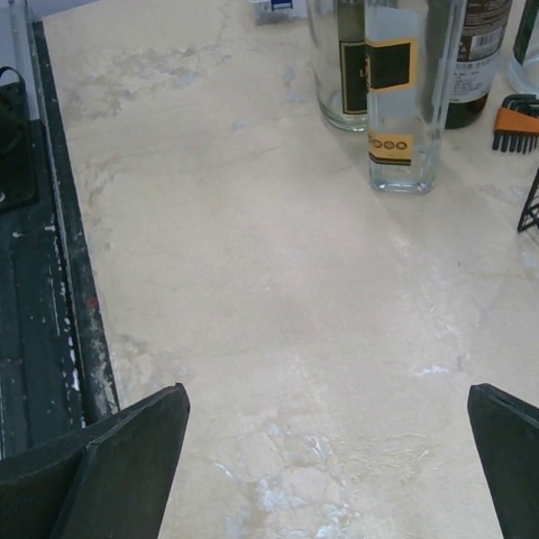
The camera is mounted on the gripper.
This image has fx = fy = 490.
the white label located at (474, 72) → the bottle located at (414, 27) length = 14.4 cm
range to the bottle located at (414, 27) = 32.4 cm
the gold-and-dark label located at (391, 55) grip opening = 3.5 cm
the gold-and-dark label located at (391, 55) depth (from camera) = 34.2 cm
